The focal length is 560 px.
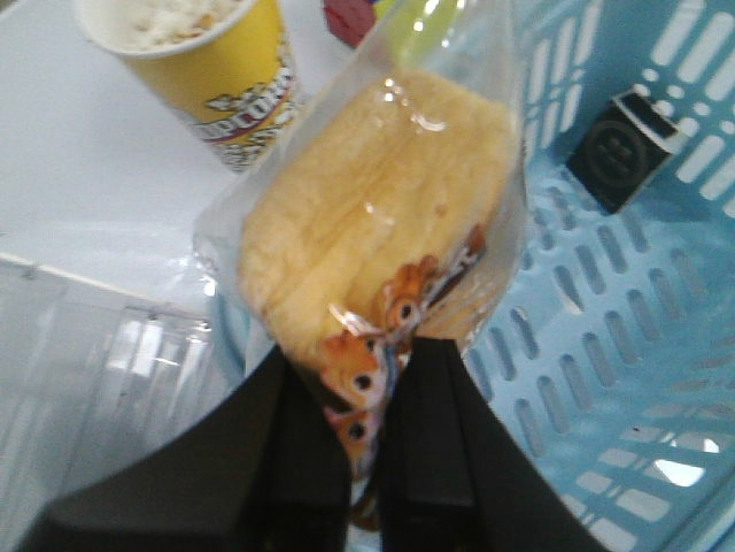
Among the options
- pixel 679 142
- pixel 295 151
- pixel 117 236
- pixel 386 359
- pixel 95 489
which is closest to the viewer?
pixel 95 489

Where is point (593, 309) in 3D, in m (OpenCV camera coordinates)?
(0.155, 0.041, 0.392)

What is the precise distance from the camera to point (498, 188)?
124mm

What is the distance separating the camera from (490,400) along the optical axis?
0.382m

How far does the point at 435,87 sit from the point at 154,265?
0.391 meters

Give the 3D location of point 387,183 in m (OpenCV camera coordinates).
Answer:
(0.004, -0.013, 0.110)

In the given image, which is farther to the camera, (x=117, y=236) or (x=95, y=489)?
(x=117, y=236)

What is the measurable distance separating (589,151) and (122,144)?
1.298 ft

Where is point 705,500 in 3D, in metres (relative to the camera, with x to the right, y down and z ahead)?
(0.123, 0.091, 0.206)

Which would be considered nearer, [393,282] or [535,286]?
[393,282]

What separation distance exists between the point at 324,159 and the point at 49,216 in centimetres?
46.7

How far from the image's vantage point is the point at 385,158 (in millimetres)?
114

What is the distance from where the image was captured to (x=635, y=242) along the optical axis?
0.403 metres

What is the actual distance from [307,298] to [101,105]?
517mm

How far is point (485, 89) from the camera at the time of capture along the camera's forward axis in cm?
16.3

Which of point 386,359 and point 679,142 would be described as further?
point 679,142

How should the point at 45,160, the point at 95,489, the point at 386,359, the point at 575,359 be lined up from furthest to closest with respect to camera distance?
the point at 45,160 → the point at 575,359 → the point at 386,359 → the point at 95,489

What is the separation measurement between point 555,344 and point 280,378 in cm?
32.9

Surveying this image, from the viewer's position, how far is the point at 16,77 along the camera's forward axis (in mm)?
559

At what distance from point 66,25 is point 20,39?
5.1 cm

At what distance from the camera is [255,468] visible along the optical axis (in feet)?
0.232

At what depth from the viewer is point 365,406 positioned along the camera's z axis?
0.089 meters

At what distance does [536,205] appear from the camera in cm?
42.5
